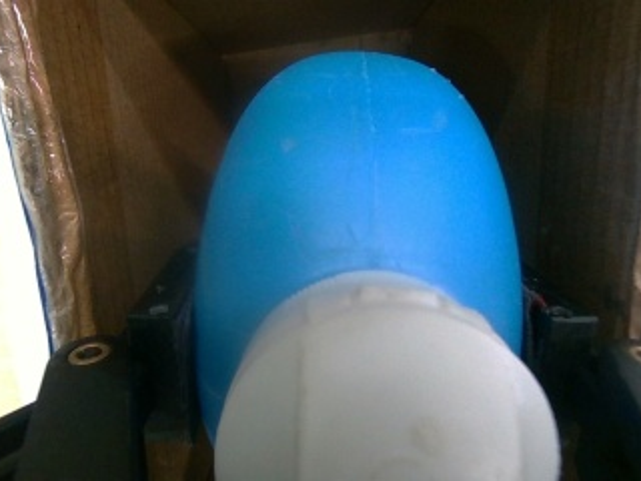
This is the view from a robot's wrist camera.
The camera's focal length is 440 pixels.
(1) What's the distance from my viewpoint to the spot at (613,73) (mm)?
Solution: Approx. 73 mm
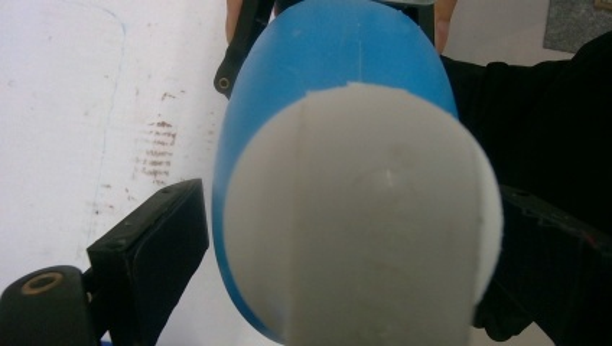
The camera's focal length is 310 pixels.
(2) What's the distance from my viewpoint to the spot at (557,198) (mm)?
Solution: Approx. 355 mm
